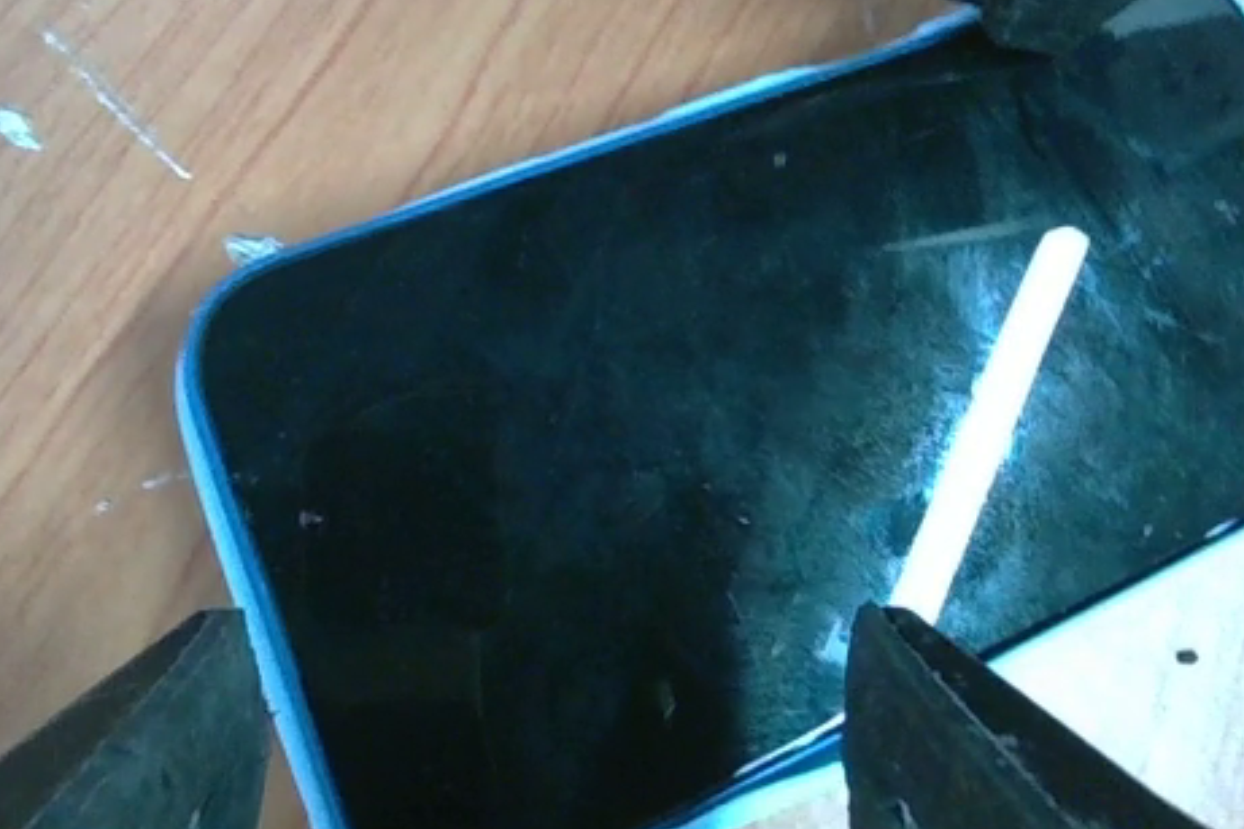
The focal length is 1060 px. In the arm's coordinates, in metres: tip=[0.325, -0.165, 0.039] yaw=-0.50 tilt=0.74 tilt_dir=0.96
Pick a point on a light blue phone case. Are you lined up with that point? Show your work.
Light blue phone case: at (236, 530)
Where the gripper would land if lowered straight down: (537, 668)
Error right in the picture ≈ -0.031 m
Error up in the picture ≈ 0.014 m
Picture right, in the arm's axes = (cos(yaw), sin(yaw)) = (cos(-0.50), sin(-0.50)) = (0.878, -0.479)
Picture up, in the arm's axes = (-sin(yaw), cos(yaw)) = (0.479, 0.878)
Move = error right × picture right + error up × picture up = -0.031 × (0.878, -0.479) + 0.014 × (0.479, 0.878) = (-0.021, 0.027) m
Goal = tip + move = (0.325, -0.165) + (-0.021, 0.027) = (0.304, -0.138) m
Length of the move = √((-0.021)² + 0.027²) = 0.034 m
Lined up (within 0.02 m)? 0.034 ≥ 0.02, so no
